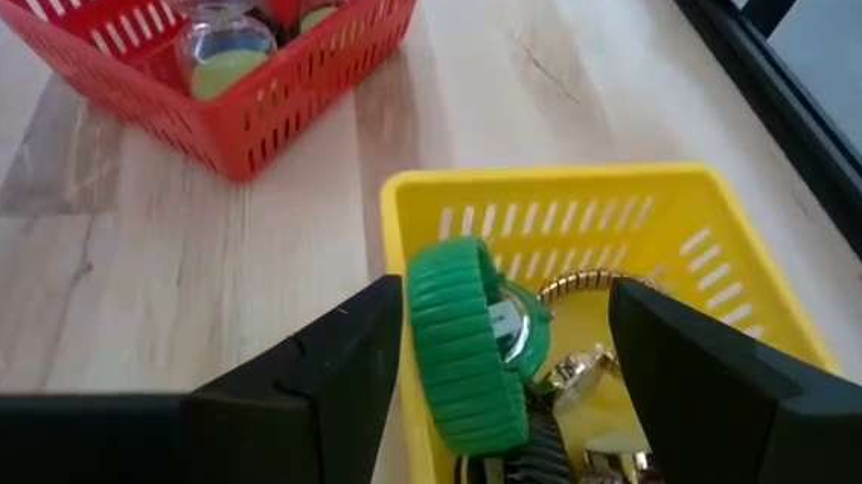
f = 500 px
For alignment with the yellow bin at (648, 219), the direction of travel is right.
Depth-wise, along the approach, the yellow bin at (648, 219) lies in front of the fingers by 70 mm.
